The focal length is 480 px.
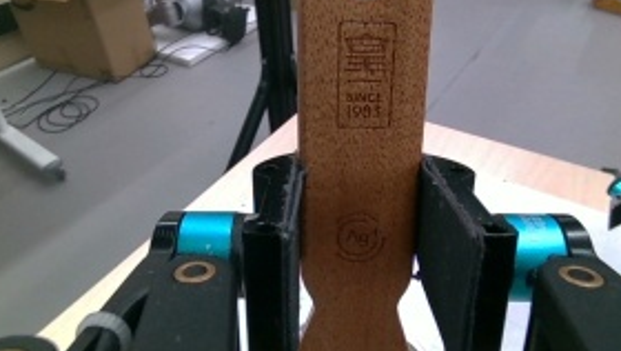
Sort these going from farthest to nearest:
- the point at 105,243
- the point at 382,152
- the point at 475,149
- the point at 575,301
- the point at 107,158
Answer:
1. the point at 107,158
2. the point at 105,243
3. the point at 475,149
4. the point at 382,152
5. the point at 575,301

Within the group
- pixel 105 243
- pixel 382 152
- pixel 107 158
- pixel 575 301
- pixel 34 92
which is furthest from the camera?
pixel 34 92

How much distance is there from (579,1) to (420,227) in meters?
3.25

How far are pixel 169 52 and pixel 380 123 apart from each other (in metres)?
2.43

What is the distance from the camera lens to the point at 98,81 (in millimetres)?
2216

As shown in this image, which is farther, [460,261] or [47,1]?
[47,1]

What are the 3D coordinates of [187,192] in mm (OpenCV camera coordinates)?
(-401, 54, 1573)

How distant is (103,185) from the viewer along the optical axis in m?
1.62

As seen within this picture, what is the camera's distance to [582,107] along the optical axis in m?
1.89

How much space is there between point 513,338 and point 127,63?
2.18 m

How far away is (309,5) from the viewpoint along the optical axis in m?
0.09

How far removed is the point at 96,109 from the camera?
2.02m

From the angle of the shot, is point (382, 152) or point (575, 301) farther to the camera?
point (382, 152)

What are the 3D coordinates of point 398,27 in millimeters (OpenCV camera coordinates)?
(17, -28, 90)

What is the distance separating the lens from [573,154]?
1659 mm

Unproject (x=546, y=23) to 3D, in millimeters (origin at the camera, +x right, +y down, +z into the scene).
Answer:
(1262, -812, 2548)

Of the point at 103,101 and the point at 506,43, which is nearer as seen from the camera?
the point at 103,101

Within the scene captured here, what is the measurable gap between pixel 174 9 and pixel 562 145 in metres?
1.88

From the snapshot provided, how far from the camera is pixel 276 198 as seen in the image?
3.25 inches

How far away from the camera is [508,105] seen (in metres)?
1.93

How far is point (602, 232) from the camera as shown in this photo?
1.741 ft

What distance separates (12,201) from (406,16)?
179.9cm

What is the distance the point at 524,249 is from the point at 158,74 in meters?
2.34
